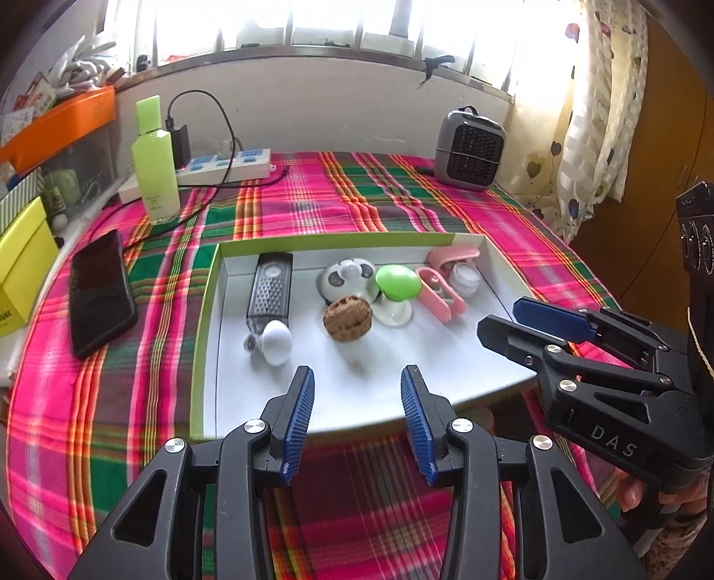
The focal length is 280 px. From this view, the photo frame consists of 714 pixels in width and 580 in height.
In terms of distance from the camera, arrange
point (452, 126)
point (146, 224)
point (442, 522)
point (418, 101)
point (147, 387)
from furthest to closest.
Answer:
point (418, 101) → point (452, 126) → point (146, 224) → point (147, 387) → point (442, 522)

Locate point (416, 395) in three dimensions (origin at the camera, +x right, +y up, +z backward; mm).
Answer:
(22, -33, -94)

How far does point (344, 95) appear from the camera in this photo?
44.7 cm

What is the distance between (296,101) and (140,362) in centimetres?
53.2

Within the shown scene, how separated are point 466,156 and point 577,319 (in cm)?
35.1

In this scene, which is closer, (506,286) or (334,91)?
(506,286)

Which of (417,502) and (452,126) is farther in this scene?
(452,126)

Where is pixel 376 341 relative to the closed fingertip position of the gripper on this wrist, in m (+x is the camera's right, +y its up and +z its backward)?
(0.013, 0.008, -0.056)

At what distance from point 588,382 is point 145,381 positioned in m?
0.24

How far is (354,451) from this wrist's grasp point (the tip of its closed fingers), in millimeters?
47

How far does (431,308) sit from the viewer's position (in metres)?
0.21

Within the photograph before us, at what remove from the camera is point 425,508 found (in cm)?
11.6

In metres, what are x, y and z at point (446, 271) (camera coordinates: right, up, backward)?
(0.078, 0.028, -0.231)

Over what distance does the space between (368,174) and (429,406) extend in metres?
0.39

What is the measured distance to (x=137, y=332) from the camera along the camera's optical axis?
0.16 metres

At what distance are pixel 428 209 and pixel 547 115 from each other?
53.0 cm

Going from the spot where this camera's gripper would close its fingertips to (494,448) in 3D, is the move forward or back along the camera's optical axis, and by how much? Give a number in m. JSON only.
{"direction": "back", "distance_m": 0.067}

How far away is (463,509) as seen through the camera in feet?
0.15

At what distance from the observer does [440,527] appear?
0.11 metres

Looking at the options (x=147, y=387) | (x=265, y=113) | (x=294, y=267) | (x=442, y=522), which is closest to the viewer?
(x=442, y=522)

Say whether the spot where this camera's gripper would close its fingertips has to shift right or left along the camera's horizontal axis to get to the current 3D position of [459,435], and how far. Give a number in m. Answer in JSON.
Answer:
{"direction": "right", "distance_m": 0.031}

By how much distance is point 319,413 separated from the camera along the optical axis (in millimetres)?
148

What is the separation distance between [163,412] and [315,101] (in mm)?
573

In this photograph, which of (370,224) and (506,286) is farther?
(370,224)

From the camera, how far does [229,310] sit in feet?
0.61

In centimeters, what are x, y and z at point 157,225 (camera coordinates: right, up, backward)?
(-23.9, 9.4, -25.6)

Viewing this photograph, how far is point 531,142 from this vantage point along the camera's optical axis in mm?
518
